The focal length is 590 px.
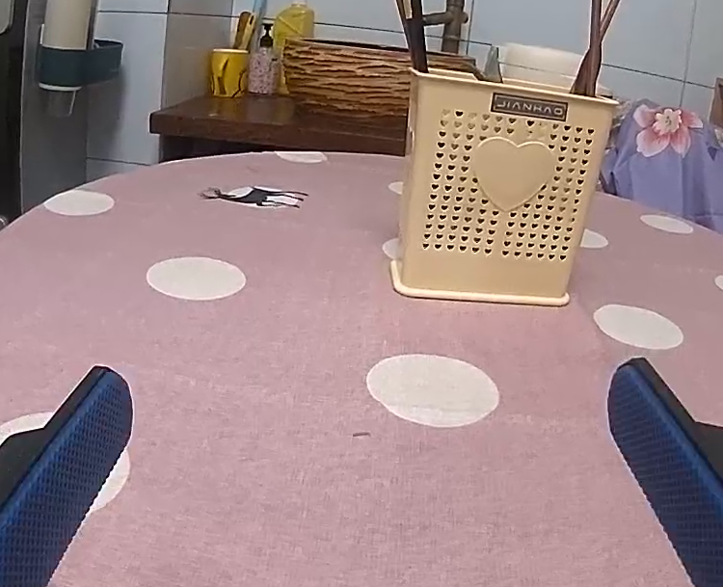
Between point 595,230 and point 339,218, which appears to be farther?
point 595,230

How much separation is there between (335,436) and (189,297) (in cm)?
16.0

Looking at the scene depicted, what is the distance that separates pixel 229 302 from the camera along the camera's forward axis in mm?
380

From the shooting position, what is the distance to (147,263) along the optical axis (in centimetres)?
41.4

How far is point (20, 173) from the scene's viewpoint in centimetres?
85.6

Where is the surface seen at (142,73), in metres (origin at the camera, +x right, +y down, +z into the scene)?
(-0.421, -0.405, 1.011)

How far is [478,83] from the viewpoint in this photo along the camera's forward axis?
1.145 ft

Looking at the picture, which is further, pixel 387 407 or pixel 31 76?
pixel 31 76

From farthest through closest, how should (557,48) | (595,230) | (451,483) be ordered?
(557,48)
(595,230)
(451,483)

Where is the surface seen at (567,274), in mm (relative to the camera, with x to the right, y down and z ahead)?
(151, -11, 417)

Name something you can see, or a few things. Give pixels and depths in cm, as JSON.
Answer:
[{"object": "worktop", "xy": [271, 466], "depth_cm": 24.7}, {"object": "cream holder", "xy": [498, 192], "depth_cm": 38.3}]

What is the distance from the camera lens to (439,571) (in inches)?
7.96

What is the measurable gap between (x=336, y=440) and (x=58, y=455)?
0.193m

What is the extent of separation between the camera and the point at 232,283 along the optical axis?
0.405 m

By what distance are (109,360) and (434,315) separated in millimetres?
208

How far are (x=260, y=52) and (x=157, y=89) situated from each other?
0.971ft

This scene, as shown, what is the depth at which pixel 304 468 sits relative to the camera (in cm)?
24.8

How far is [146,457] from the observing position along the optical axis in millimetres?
238
